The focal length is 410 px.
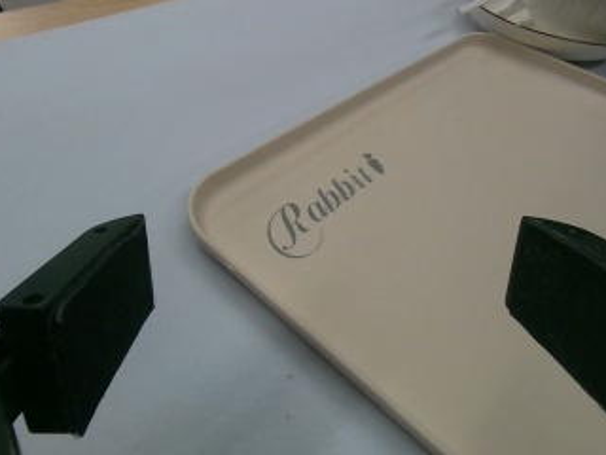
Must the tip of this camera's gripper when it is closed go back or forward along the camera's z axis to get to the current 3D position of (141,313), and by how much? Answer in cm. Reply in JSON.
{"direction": "back", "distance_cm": 2.0}

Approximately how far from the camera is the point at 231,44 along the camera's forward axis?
349 mm

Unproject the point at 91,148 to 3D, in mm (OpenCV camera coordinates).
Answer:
(-127, -47, 241)

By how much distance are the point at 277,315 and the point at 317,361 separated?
0.027m

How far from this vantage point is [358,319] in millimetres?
186

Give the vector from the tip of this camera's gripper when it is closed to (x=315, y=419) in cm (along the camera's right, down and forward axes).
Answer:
(-0.1, 6.5, 4.2)

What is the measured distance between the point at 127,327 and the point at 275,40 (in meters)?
0.336

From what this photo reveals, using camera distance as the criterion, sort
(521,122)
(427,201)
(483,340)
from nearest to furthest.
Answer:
(483,340) < (427,201) < (521,122)

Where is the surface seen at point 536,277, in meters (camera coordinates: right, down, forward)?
(0.050, 0.011, 0.090)

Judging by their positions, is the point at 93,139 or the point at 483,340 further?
the point at 93,139

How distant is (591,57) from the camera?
1.262ft

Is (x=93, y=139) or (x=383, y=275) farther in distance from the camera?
(x=93, y=139)

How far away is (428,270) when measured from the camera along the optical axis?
0.211m

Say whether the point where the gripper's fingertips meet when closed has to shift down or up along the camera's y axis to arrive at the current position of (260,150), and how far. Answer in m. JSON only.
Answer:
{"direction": "up", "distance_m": 0.053}

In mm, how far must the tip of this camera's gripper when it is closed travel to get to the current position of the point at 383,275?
98

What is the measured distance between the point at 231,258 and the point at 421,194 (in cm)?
12.5

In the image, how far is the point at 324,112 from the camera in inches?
10.89

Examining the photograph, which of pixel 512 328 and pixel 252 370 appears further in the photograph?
pixel 512 328

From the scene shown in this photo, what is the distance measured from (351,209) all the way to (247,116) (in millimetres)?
106

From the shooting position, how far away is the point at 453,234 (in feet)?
0.756

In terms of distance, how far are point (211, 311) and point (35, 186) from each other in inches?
4.90

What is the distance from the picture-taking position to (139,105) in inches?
10.84

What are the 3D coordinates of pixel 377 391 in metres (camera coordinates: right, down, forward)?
(0.028, 0.062, 0.157)

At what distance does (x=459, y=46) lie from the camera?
391 millimetres

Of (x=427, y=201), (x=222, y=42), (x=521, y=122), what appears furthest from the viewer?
(x=222, y=42)

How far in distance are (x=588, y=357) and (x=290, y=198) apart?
16.9 centimetres

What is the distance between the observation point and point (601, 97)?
367 millimetres
